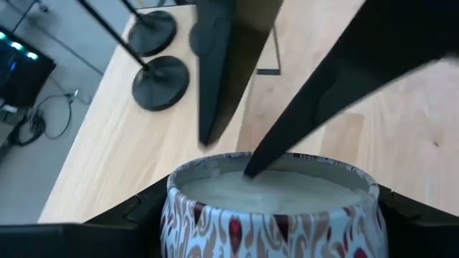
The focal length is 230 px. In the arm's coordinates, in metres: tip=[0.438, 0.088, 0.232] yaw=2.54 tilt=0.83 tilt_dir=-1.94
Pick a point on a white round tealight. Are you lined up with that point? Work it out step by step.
White round tealight: at (282, 193)
Where the gripper would land, going straight down: (252, 171)
Error right in the picture ≈ 0.013 m
Error up in the picture ≈ -0.013 m
Picture right, in the arm's axes = (cos(yaw), sin(yaw)) = (cos(2.54), sin(2.54)) = (-0.824, 0.566)
Picture up, in the arm's axes = (-sin(yaw), cos(yaw)) = (-0.566, -0.824)
Move = error right × picture right + error up × picture up = 0.013 × (-0.824, 0.566) + (-0.013) × (-0.566, -0.824) = (-0.003, 0.018) m
Target = tip + move = (0.438, 0.088) + (-0.003, 0.018) = (0.435, 0.106) m
Distance to move = √((-0.003)² + 0.018²) = 0.018 m
Lined up (within 0.02 m)? 0.018 < 0.02, so yes
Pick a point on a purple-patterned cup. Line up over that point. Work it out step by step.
Purple-patterned cup: at (209, 231)
Where the gripper would land, going straight down: (252, 171)
Error right in the picture ≈ -0.005 m
Error up in the picture ≈ -0.029 m
Picture right, in the arm's axes = (cos(yaw), sin(yaw)) = (cos(2.54), sin(2.54)) = (-0.824, 0.566)
Picture up, in the arm's axes = (-sin(yaw), cos(yaw)) = (-0.566, -0.824)
Move = error right × picture right + error up × picture up = -0.005 × (-0.824, 0.566) + (-0.029) × (-0.566, -0.824) = (0.021, 0.021) m
Target = tip + move = (0.438, 0.088) + (0.021, 0.021) = (0.459, 0.109) m
Distance to move = √(0.021² + 0.021²) = 0.030 m
Lined up to begin with (within 0.02 m)? 0.030 ≥ 0.02, so no
